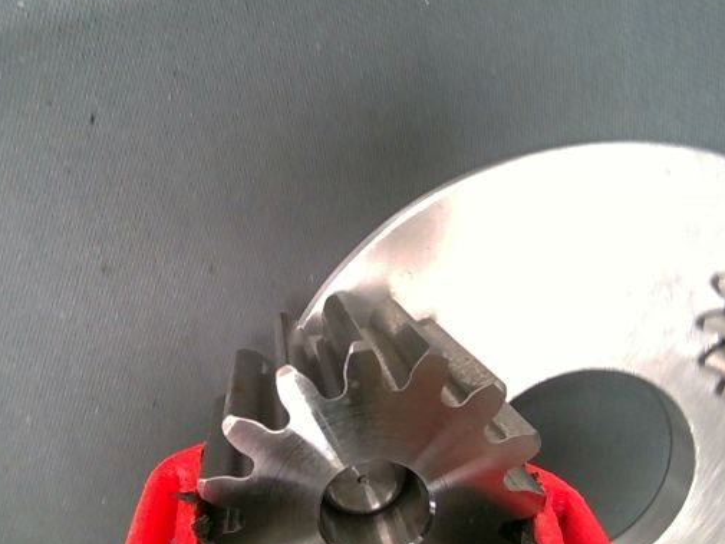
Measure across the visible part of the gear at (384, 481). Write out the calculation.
Real span ≈ 4.2 cm
Endpoints: (222, 429), (507, 521)
Span in pixels = √((507 - 222)² + (521 - 429)²) = 299 px
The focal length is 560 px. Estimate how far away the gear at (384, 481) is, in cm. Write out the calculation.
Distance from the camera = focal length × real span / span in pixels = 560 × 4.2 / 299 = 7.9 cm
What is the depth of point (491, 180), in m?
0.103
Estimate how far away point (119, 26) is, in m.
0.101
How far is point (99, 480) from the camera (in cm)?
12.6
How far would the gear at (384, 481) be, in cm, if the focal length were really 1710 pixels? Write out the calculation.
Distance from the camera = focal length × real span / span in pixels = 1710 × 4.2 / 299 = 24.0 cm
